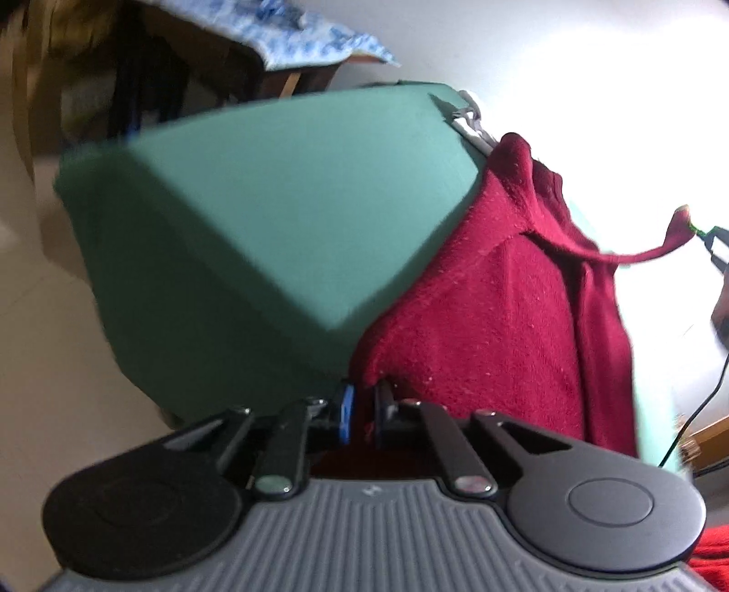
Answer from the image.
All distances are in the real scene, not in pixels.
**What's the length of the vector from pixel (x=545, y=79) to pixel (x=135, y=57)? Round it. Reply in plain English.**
My estimate is 1.05 m.

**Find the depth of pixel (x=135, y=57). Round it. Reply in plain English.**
Its depth is about 0.54 m.

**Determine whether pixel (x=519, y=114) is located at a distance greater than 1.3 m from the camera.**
No.

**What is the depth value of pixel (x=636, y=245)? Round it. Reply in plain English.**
Estimated at 0.74 m.

